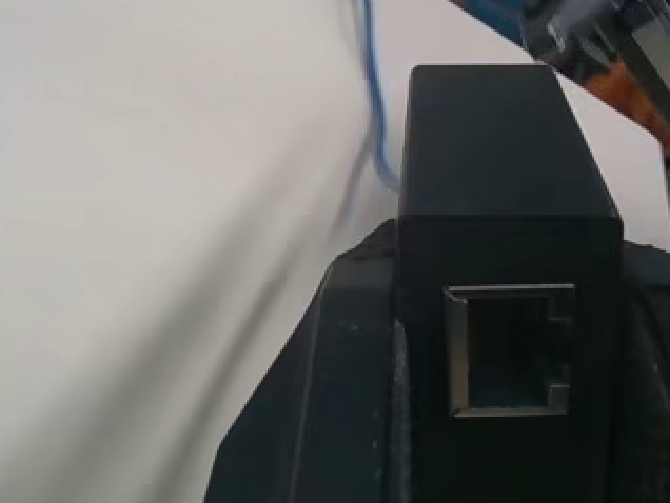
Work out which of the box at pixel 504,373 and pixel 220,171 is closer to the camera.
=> box at pixel 504,373
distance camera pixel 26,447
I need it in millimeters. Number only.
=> 197
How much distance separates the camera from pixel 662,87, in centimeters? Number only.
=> 17.7
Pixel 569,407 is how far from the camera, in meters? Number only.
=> 0.076
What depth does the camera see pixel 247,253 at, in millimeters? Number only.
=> 284
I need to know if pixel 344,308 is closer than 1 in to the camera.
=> nope
